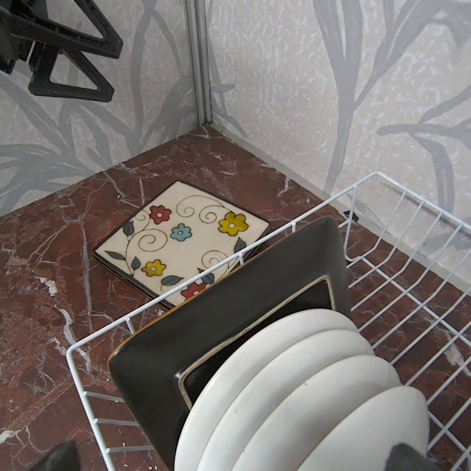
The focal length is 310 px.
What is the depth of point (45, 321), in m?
0.45
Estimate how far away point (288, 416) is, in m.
0.19
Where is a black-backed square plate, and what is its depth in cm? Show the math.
Pixel: (229, 325)
Endpoints: (135, 417), (341, 237)
Size in pixels = sqrt((341 - 135)^2 + (417 - 237)^2) = 274 px
Physical size ≈ 20.1 cm
Depth = focal length * physical size / size in pixels = 310 * 20.1 / 274 = 22.7 cm
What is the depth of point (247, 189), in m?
0.62
